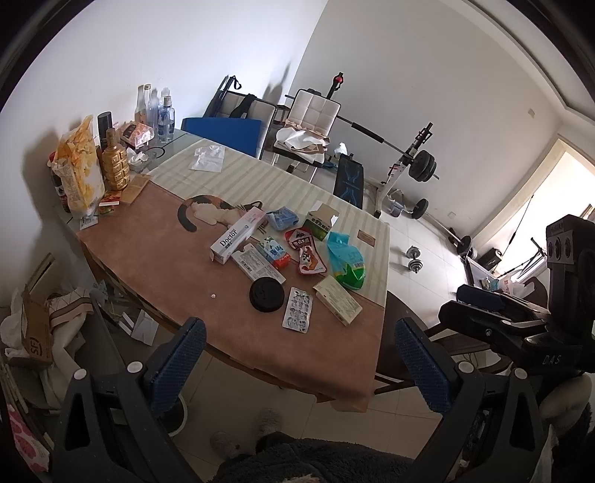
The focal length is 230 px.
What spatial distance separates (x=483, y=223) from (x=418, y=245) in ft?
4.670

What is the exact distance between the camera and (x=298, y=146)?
1.723 meters

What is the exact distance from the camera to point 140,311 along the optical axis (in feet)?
3.245

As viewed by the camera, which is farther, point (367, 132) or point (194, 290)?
point (367, 132)

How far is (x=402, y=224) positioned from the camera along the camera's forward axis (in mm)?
2661

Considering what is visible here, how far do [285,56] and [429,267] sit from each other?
8.830 feet

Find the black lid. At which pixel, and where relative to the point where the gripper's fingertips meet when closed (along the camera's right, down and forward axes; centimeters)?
(267,295), offset (-7.7, 7.0, 39.6)

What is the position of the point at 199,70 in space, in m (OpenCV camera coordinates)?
(-0.517, -0.928, 0.809)

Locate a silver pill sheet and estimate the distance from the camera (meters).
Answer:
(298, 310), 0.540 meters

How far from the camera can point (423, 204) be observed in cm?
278.4

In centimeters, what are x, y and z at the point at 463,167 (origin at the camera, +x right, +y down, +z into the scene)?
(209.3, -107.8, 222.1)

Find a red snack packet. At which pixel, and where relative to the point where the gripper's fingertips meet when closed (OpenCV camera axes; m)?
(307,250), offset (0.022, -0.037, 0.520)

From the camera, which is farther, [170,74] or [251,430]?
[251,430]

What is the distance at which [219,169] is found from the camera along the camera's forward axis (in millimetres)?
785

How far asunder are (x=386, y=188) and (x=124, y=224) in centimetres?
273.5

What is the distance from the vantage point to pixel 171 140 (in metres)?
0.803

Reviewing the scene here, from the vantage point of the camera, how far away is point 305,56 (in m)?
1.847

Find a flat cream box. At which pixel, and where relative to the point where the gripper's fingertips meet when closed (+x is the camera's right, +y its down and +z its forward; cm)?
(337, 299), offset (9.8, 9.0, 44.6)

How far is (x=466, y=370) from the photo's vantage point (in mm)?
63

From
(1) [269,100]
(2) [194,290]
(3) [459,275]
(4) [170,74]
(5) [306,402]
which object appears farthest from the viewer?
(3) [459,275]

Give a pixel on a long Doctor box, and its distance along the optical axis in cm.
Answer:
[238,234], 58.2 cm

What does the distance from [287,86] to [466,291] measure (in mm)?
2715
